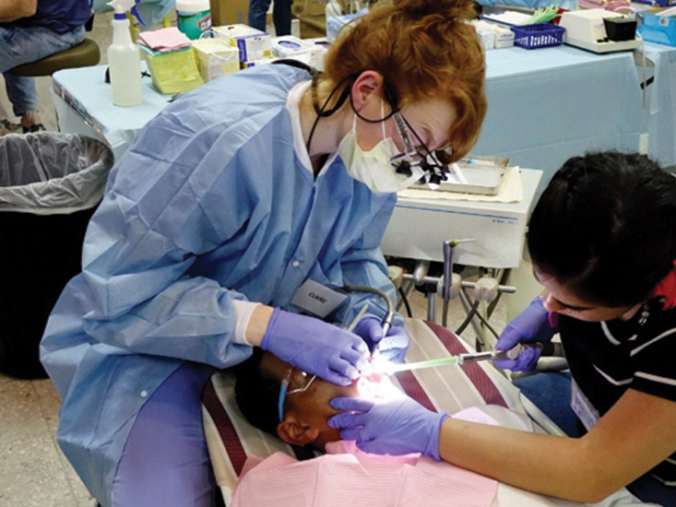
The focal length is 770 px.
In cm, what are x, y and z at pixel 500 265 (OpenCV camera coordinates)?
(40, 3, 187)

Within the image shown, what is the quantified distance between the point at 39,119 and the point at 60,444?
3.41 metres

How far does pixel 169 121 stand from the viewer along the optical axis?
1399 mm

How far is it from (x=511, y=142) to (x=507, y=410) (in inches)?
66.5

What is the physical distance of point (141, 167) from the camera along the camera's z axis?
1375 mm

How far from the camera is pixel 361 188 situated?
1.61 metres

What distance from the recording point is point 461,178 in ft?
6.47

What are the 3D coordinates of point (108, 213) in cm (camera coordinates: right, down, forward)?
(-41, -7, 138)

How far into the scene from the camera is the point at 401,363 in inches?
62.9

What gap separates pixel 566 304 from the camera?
3.84 ft

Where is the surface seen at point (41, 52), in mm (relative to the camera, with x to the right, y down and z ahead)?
(-1436, -975, 3747)

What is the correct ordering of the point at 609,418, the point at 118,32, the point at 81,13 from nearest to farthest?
the point at 609,418
the point at 118,32
the point at 81,13

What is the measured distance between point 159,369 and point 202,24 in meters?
1.74

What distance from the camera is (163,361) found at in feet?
4.86

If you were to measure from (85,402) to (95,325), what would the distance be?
174 millimetres

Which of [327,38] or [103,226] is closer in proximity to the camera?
[103,226]

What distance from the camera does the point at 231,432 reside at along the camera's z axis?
144 cm

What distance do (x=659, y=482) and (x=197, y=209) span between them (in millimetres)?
940

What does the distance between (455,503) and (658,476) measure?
39 cm

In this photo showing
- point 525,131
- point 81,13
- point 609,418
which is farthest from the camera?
point 81,13

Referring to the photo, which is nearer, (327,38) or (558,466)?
(558,466)

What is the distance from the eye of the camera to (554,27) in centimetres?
316

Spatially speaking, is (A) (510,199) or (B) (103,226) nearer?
(B) (103,226)
